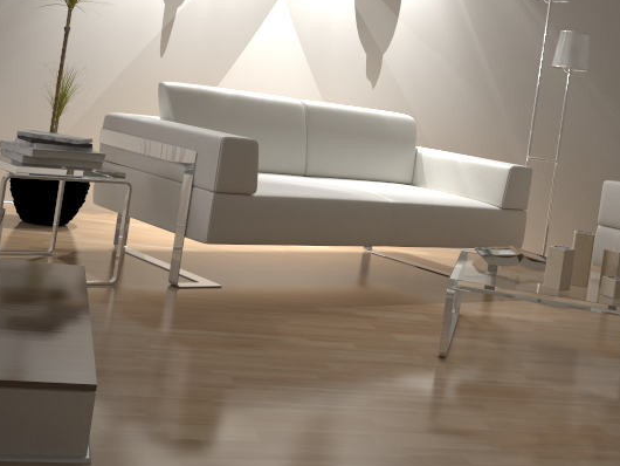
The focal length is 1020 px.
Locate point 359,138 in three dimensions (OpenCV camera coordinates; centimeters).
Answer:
(24, -45, 491)

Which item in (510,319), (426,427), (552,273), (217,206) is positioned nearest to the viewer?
(426,427)

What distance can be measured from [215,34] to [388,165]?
125 centimetres

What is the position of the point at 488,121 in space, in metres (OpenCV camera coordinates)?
(1.05, -0.65, 5.93)

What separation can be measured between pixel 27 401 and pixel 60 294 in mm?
781

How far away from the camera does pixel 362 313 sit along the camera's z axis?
3845 millimetres

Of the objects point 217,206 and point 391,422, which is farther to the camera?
point 217,206

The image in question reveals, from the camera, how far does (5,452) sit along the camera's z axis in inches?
82.0

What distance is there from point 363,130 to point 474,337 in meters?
1.56

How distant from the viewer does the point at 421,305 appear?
13.6 feet

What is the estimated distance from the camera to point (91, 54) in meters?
5.37

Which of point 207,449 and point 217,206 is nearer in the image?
point 207,449

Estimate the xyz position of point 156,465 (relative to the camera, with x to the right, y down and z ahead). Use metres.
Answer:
(-0.30, 0.45, 2.14)

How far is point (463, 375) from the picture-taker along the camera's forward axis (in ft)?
10.3

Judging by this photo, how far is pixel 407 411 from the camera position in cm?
271

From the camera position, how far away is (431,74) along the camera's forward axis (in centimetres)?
581

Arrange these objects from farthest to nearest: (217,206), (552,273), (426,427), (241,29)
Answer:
(241,29), (217,206), (552,273), (426,427)

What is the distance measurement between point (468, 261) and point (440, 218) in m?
0.73

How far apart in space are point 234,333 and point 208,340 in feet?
0.47

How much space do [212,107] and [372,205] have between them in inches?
32.3

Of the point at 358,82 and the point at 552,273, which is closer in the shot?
the point at 552,273

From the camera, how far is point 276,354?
122 inches

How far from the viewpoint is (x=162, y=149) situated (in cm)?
398
